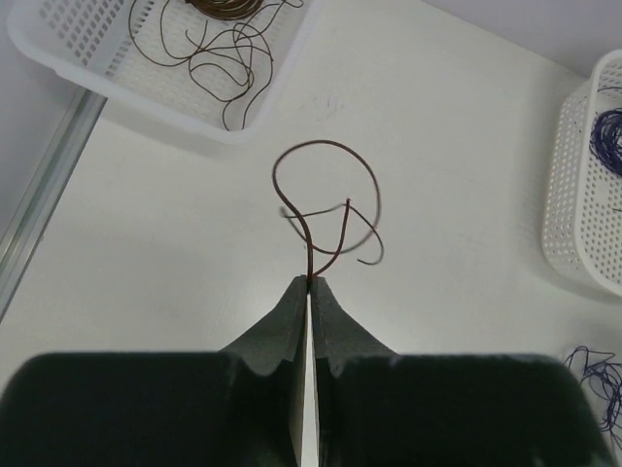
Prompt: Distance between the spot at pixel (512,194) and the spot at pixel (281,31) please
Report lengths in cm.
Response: They're about 40.9 cm apart.

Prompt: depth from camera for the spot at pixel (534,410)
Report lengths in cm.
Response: That's 3.1 cm.

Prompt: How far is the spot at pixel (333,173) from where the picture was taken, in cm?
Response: 51.4 cm, roughly.

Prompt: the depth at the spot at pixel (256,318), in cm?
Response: That's 46.4 cm.

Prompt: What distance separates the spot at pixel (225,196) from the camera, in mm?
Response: Its depth is about 481 mm.

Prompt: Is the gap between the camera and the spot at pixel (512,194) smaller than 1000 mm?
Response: Yep

